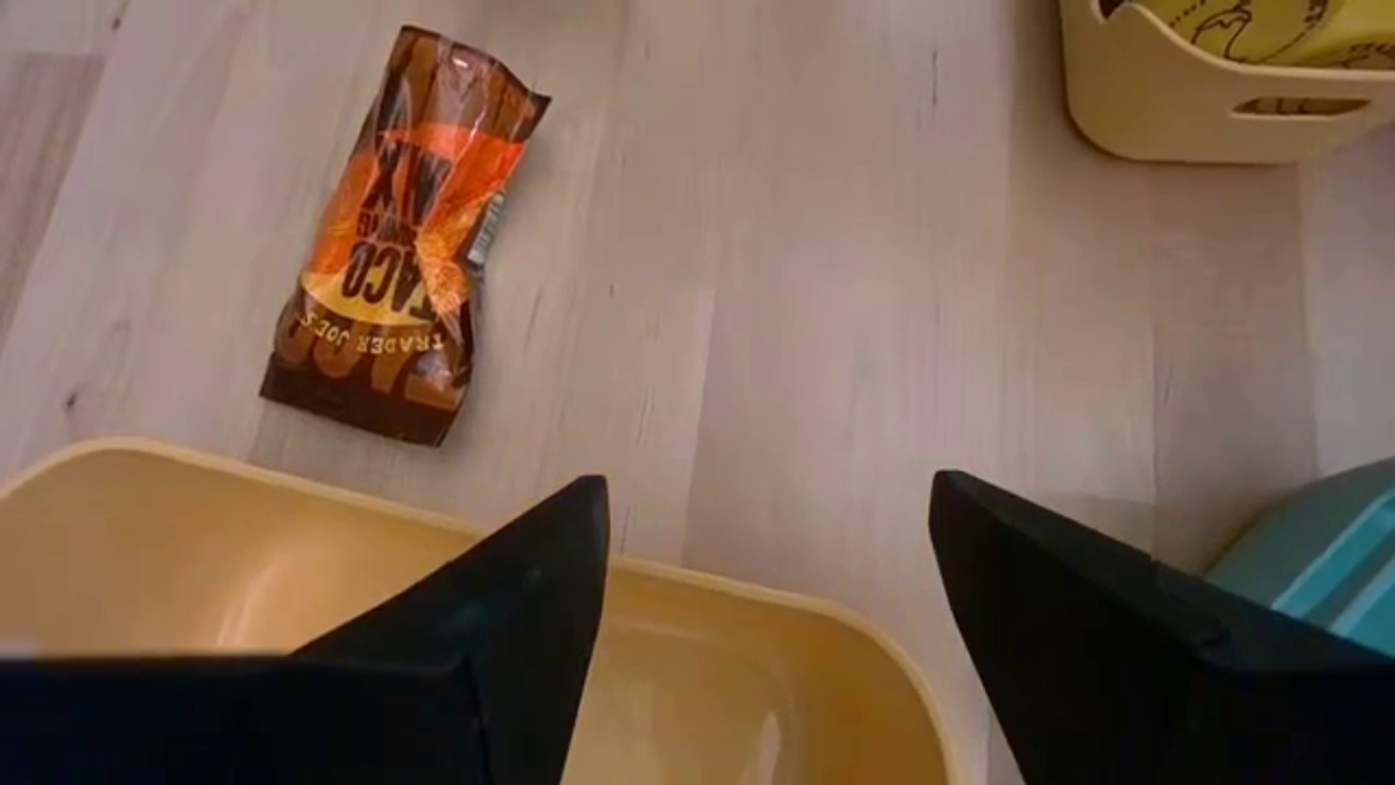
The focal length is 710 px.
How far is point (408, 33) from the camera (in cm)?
21.5
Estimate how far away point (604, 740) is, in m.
0.203
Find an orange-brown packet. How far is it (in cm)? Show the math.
Position in the image: (371, 363)
Edge pixels: (351, 424), (469, 47)
Size in pixels = sqrt((469 - 351)**2 + (424 - 47)**2) = 395 px
Actual size ~ 12.0 cm
Distance from the camera = focal length * actual size / size in pixels = 710 * 12.0 / 395 = 21.6 cm
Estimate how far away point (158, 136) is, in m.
0.253
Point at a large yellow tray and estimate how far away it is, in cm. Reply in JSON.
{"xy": [182, 552], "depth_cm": 18.6}
